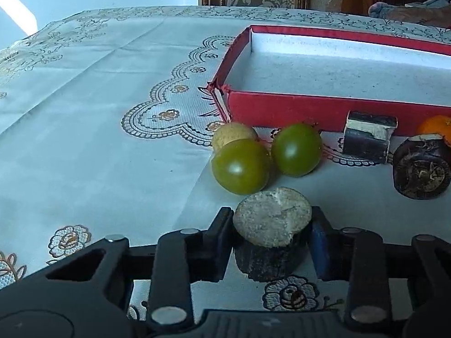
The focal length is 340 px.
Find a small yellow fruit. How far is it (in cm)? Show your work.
Pixel: (230, 134)
Edges: (212, 140), (253, 128)
Apparent size = sqrt((253 - 212)**2 + (140 - 128)**2) = 43 px
True size ~ 2.8 cm
Distance from the camera = focal length * true size / apparent size = 340 * 2.8 / 43 = 22.1 cm
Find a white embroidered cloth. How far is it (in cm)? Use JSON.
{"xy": [45, 127], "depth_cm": 25.6}
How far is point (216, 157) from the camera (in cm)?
19.9
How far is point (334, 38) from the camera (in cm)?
41.1
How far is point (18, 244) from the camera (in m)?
0.148
